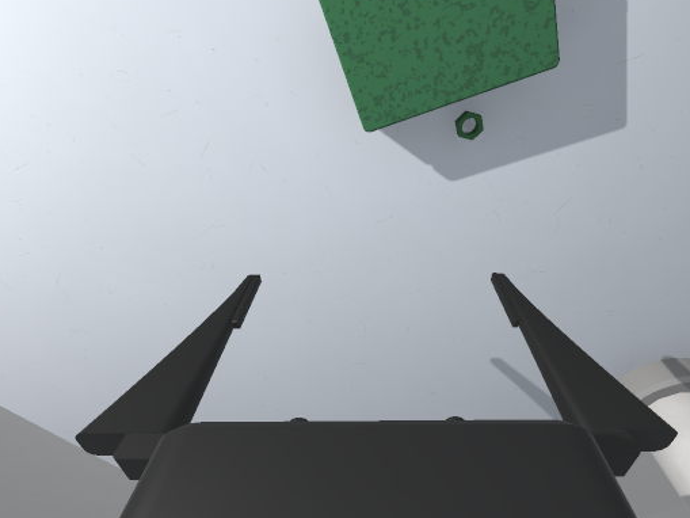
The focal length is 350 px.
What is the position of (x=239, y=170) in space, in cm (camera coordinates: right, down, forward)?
(-5.9, -5.2, 20.5)

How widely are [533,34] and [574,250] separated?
0.452 ft

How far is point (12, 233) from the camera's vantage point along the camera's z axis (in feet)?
0.798

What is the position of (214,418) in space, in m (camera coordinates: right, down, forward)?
(-0.113, 0.141, 0.332)

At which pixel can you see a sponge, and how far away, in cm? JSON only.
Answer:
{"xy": [446, 19], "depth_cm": 13.3}

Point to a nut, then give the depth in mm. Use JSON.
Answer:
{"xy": [475, 130], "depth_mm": 175}

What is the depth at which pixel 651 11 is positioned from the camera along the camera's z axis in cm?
14.2

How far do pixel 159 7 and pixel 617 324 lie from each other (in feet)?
1.120

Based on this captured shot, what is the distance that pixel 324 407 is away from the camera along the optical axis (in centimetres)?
31.3

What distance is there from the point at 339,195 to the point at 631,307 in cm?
22.1

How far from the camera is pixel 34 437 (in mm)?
1882

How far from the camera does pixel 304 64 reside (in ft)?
0.562

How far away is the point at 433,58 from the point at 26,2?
192 millimetres

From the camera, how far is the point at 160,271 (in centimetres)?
24.9

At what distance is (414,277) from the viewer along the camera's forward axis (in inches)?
9.18

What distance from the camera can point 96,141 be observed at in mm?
204
